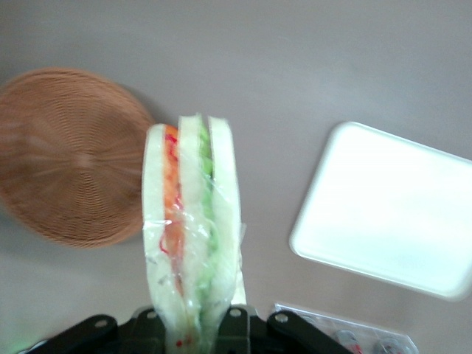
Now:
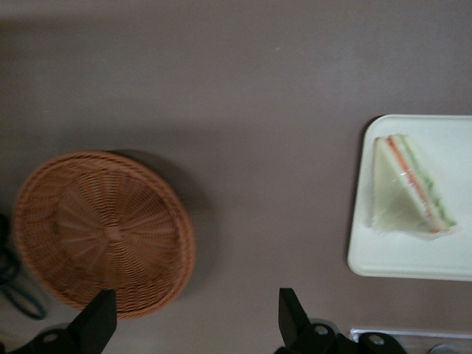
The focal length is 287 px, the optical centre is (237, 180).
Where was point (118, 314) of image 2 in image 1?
[68, 240]
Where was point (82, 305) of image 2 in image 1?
[34, 223]
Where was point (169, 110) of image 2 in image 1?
[173, 62]
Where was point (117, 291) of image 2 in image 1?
[72, 219]
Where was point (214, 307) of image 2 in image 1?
hidden
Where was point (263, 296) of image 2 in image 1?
hidden
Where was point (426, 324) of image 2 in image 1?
[338, 309]
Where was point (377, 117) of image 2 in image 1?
[347, 123]
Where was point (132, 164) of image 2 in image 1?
[126, 97]
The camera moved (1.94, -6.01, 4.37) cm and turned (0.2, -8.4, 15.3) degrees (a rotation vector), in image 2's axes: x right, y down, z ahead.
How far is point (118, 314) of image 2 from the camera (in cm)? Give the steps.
In image 1: (68, 240)
Lens distortion: small
Without the rotation = (68, 240) rotated by (-0.2, 8.4, -15.3) degrees = (140, 271)
Disparity in y = 271 - 314 = -43 px
Pixels from centre = 271 - 180 = 91 px
Depth = (focal length · move down - pixels from centre · move ahead) / disparity = (287 · (-6.01) - 91 · 4.37) / (-43) = (-1724.87 - 397.67) / (-43) = -2122.54 / (-43) = 49.4 cm
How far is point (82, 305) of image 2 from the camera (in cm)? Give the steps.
In image 1: (34, 223)
Lens distortion: small
Without the rotation = (34, 223) rotated by (-0.2, 8.4, -15.3) degrees = (108, 263)
Disparity in y = 263 - 305 = -42 px
Pixels from centre = 263 - 180 = 83 px
Depth = (focal length · move down - pixels from centre · move ahead) / disparity = (287 · (-6.01) - 83 · 4.37) / (-42) = (-1724.87 - 362.71) / (-42) = -2087.58 / (-42) = 49.7 cm
